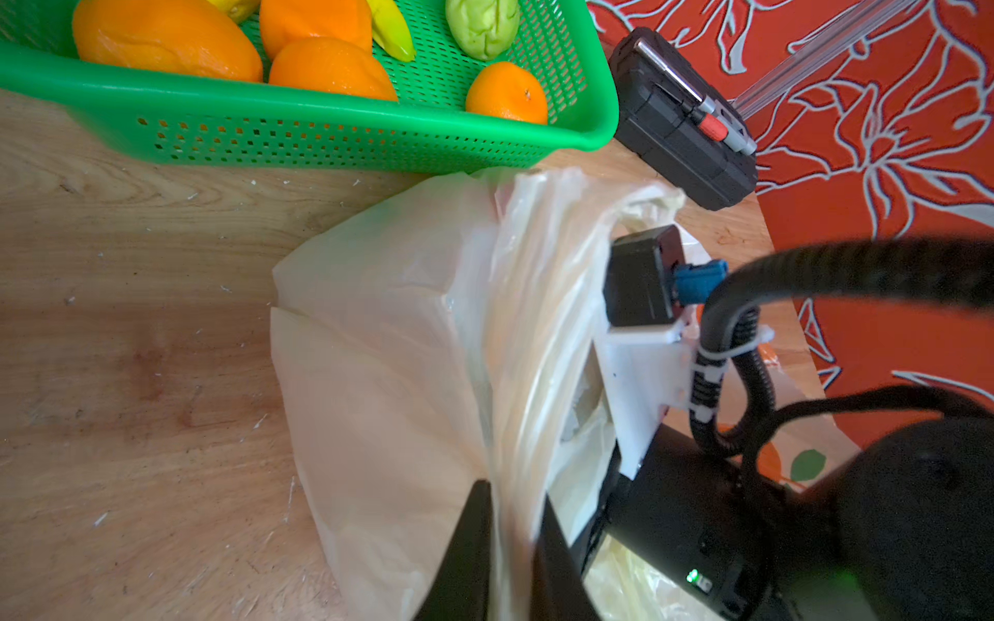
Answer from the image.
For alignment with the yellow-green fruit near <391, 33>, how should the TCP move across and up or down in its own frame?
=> 8.9 centimetres left and 14.1 centimetres up.
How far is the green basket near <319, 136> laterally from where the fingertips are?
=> 10.4 centimetres left.
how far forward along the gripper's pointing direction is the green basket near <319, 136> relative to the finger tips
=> Approx. 15.7 centimetres.
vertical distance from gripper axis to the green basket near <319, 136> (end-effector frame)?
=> 7.6 centimetres up.
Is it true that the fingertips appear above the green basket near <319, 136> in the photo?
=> No.
